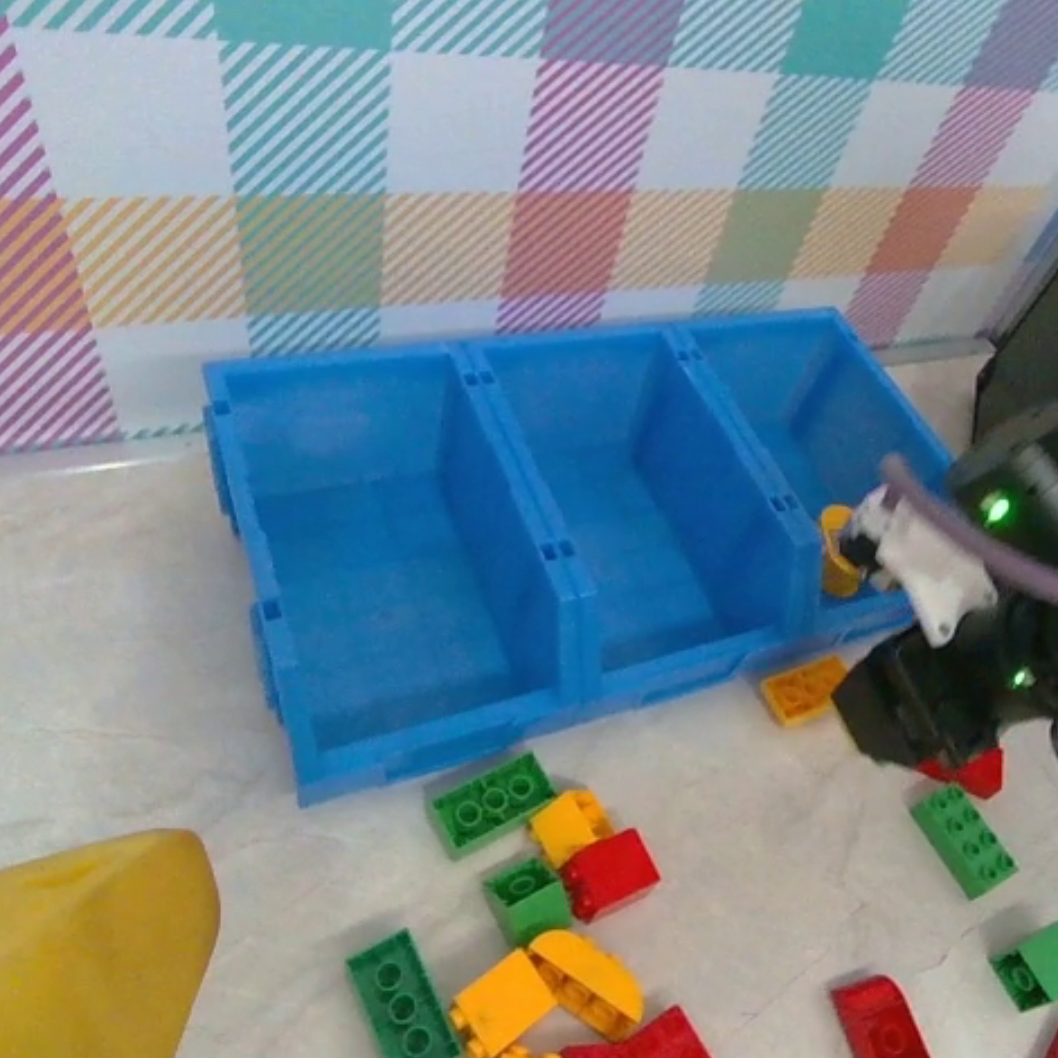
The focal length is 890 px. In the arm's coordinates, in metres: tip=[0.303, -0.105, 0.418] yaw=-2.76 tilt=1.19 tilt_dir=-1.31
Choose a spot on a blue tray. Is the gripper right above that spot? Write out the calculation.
Blue tray: at (512, 539)
Where the gripper would land: below the picture
Gap right in the picture: about 0.003 m
Gap up in the picture: about 0.303 m
Picture right, in the arm's axes = (cos(yaw), sin(yaw)) = (cos(-2.76), sin(-2.76)) = (-0.928, -0.372)
Picture up, in the arm's axes = (-sin(yaw), cos(yaw)) = (0.372, -0.928)
Move = gap right * picture right + gap up * picture up = 0.003 * (-0.928, -0.372) + 0.303 * (0.372, -0.928) = (0.110, -0.282) m
Target = tip + move = (0.303, -0.105) + (0.110, -0.282) = (0.413, -0.387) m
Distance to move = sqrt(0.110^2 + (-0.282)^2) = 0.303 m
Lined up (within 0.02 m)? 0.303 >= 0.02, so no
